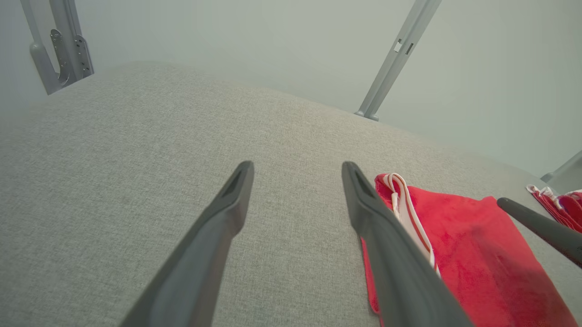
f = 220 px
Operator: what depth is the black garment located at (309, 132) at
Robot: The camera can't see the black garment from here.
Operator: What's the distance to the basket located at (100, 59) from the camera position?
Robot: No basket in view, so I can't say.
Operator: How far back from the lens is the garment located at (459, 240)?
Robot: It's about 24.3 cm away.
